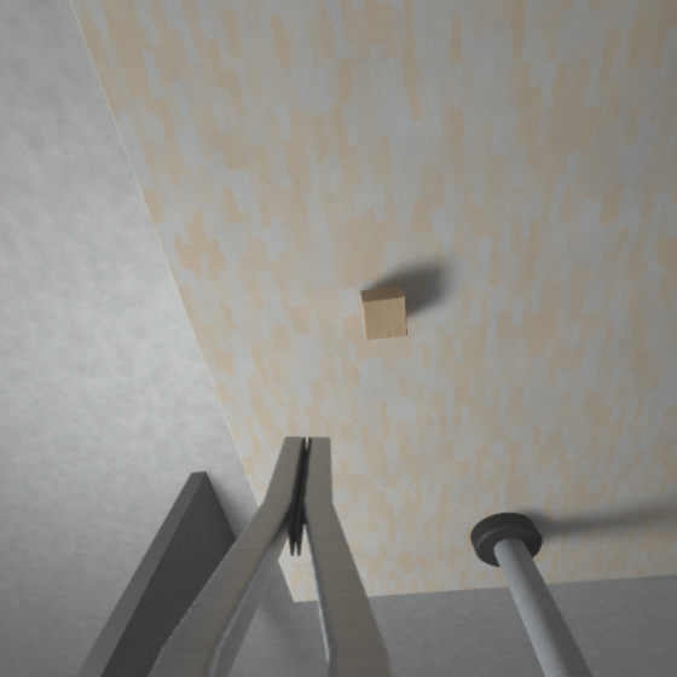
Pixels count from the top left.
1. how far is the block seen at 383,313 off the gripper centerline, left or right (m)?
Around 0.049 m to the right.
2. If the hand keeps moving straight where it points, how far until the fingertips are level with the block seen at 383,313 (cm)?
15.7 cm more.
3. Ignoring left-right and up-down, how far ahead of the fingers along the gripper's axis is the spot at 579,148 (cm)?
About 20.0 cm, forward only.
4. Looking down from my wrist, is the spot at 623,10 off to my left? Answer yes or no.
No.
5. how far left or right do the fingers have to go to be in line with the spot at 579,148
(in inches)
Should be 8.0 in to the right.
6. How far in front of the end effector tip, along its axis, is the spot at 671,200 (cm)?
Approximately 19.9 cm.
